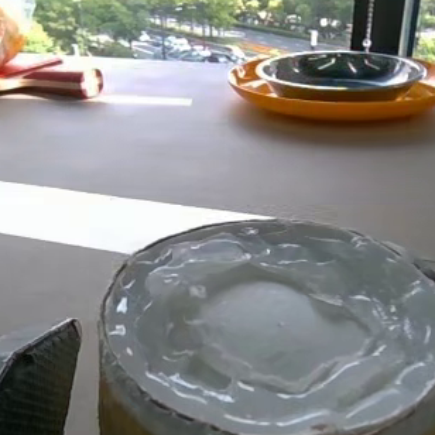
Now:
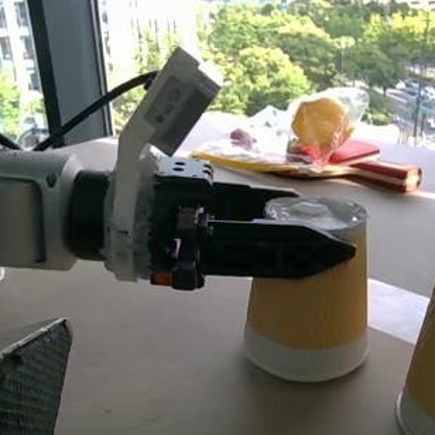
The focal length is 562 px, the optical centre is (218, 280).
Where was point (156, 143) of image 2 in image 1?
out of view
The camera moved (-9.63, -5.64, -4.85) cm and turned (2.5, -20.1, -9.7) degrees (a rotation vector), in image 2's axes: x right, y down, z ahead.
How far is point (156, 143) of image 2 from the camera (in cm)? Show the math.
Match in image 1: out of view, so can't triangulate
Depth ≈ 27.2 cm
